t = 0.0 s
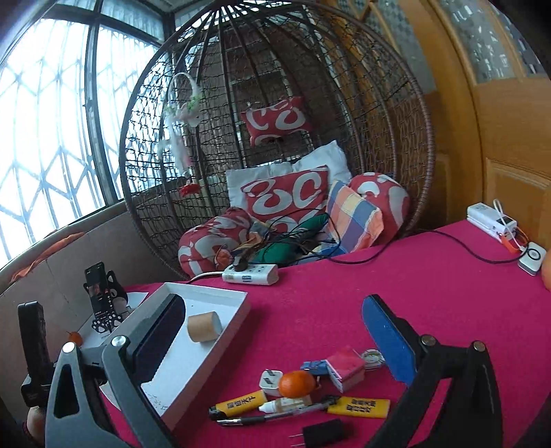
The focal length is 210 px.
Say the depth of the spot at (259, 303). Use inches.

approx. 15.8 in

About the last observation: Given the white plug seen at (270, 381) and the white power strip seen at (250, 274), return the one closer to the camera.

the white plug

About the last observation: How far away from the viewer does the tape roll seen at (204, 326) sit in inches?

approx. 11.9 in

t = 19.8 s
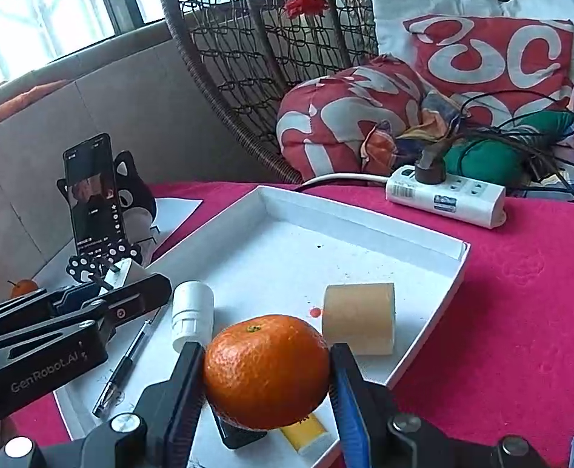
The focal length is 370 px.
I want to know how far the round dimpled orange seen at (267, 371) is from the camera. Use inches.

approx. 3.8 in

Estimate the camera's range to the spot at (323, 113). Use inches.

approx. 19.2 in

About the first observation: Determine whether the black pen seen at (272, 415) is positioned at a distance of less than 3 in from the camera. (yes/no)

no

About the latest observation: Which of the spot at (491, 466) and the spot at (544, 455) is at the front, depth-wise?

the spot at (491, 466)

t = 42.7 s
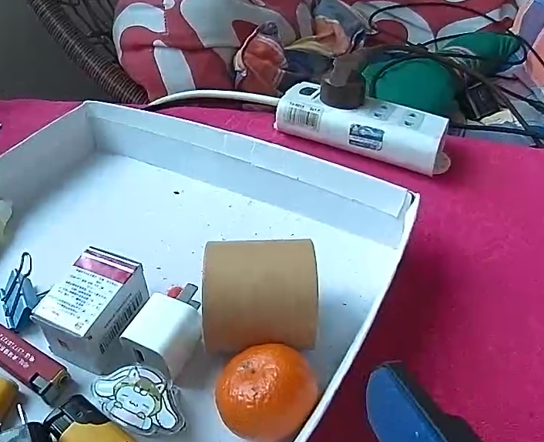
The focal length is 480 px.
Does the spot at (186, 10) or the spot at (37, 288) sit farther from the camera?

the spot at (186, 10)

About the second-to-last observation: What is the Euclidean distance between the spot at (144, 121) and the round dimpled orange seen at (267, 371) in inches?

approx. 25.7 in

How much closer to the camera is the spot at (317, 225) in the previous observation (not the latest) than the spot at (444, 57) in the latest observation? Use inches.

3.0 in

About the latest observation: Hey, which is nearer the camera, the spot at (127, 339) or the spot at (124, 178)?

the spot at (127, 339)

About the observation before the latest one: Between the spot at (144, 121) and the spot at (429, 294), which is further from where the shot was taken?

the spot at (144, 121)

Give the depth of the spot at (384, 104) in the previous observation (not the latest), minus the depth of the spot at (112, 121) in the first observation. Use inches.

-7.1 in

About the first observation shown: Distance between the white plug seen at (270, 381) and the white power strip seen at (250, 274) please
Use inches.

approx. 10.4 in

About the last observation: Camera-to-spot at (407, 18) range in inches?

approx. 25.5 in

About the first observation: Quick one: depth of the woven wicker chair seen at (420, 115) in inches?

approx. 16.0 in

